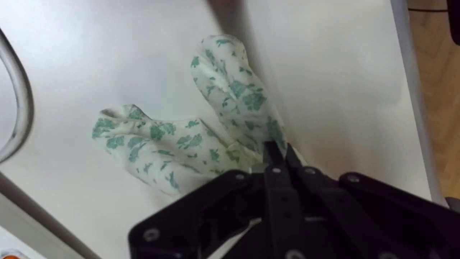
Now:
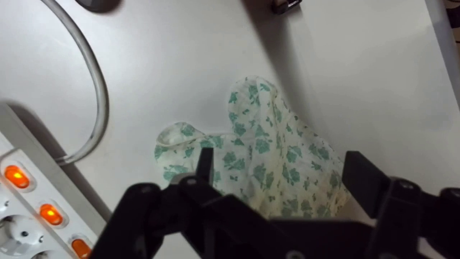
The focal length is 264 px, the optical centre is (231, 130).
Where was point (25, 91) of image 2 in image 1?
out of view
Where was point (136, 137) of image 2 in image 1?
[73, 131]
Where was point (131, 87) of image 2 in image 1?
[59, 73]
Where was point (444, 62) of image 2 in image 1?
[397, 37]
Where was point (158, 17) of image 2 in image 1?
out of view
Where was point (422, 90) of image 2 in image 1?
[376, 67]
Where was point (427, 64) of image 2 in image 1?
[382, 40]
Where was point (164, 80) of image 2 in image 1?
[100, 63]
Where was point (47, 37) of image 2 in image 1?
out of view
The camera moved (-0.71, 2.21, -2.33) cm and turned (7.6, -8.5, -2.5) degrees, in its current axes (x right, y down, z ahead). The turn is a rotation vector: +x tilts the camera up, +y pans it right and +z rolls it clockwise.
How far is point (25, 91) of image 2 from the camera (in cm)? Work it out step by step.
In image 1: out of view, so can't triangulate
Depth by eye ≈ 26.0 cm
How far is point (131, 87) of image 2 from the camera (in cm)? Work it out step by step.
In image 1: (59, 73)
Lens distortion: small
Without the rotation = (59, 73) rotated by (-7.6, 8.5, 2.5) degrees = (115, 106)
Disparity in y = 106 − 87 = 19 px
Pixels from centre = 106 − 130 = -24 px
Depth = (focal length × move down − pixels from centre × move ahead) / disparity = (264 × 2.21 − (-24) × (-2.33)) / 19 = (583.44 − 55.92) / 19 = 527.52 / 19 = 27.8 cm
